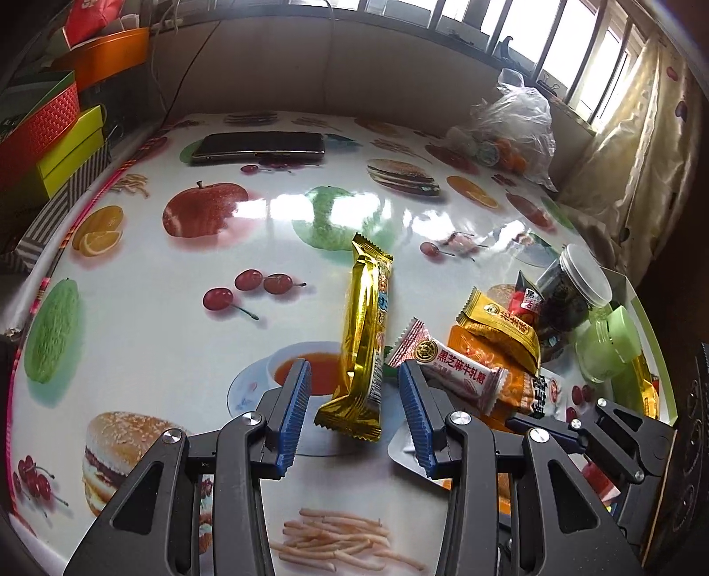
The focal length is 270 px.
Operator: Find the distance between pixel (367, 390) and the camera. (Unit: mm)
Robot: 126
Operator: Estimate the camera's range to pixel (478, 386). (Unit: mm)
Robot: 144
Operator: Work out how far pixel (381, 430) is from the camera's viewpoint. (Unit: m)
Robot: 0.136
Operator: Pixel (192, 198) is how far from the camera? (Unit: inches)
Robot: 8.4
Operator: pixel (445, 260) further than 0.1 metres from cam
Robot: yes
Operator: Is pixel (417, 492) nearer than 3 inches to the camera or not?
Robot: no
